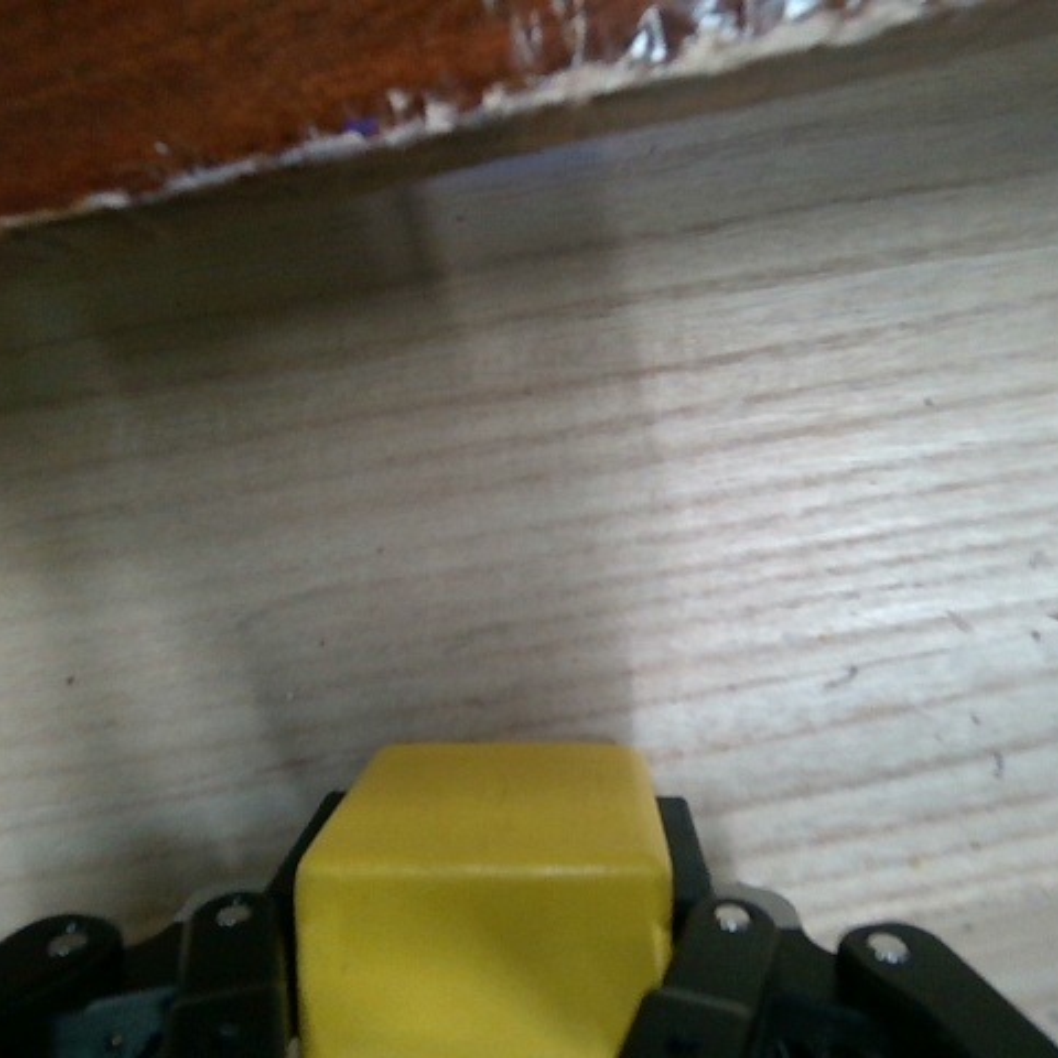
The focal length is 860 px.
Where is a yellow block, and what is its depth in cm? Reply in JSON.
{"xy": [481, 898], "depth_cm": 10.8}
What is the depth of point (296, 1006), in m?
0.120
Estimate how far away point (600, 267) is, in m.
0.162
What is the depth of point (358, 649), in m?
0.169
